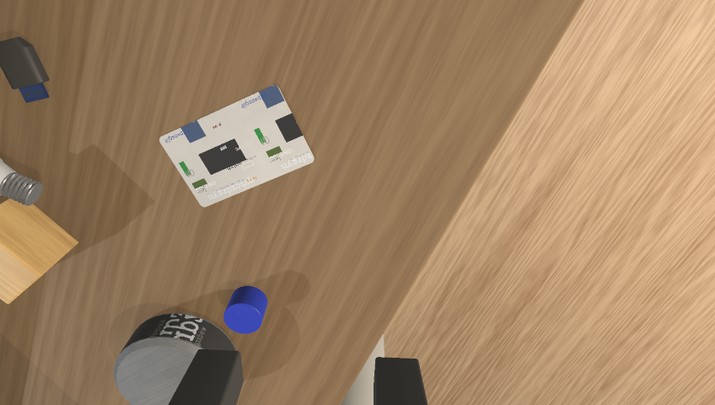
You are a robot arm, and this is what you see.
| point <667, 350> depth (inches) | 51.3 |
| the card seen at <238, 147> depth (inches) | 11.7 |
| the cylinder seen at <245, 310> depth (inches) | 12.9 |
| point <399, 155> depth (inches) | 11.7 |
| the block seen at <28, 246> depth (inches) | 11.6 |
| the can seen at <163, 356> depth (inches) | 12.9 |
